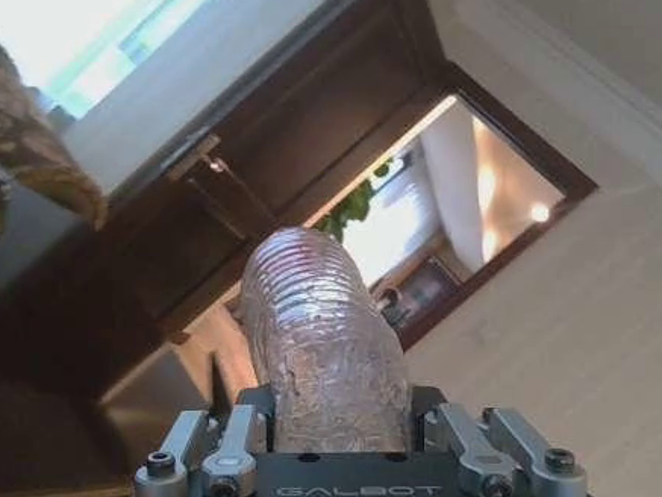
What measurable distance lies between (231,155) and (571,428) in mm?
1704

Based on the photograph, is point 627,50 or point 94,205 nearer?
point 94,205

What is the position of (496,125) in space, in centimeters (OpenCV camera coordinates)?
(75.1, -56.3, 276.9)

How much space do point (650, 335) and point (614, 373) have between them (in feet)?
0.680

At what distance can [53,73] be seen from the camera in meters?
2.738

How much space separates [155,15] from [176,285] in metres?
1.321

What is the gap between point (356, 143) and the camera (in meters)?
2.754

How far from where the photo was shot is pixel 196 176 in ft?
7.638

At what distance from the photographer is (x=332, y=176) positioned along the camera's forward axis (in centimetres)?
278.9

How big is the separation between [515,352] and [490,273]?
1.146 feet

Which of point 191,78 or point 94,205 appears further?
point 191,78

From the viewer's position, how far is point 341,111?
101.22 inches

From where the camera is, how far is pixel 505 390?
2.431 m

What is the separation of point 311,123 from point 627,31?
1.283 meters

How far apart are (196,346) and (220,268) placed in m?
0.915

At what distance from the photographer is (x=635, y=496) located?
2182mm

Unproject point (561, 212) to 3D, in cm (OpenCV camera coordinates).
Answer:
(99.0, -15.2, 261.3)

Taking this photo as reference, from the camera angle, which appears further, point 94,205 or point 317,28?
point 317,28

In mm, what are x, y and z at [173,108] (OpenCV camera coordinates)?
(-620, -549, 2334)

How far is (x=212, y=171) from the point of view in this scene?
235.5cm

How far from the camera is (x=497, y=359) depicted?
97.43 inches
